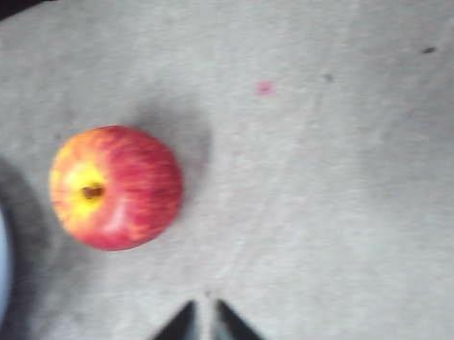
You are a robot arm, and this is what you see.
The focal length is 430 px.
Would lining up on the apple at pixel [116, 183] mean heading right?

no

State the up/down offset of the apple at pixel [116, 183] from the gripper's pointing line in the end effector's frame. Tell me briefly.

Shift 11 mm up to line up.

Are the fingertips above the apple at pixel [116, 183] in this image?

No.

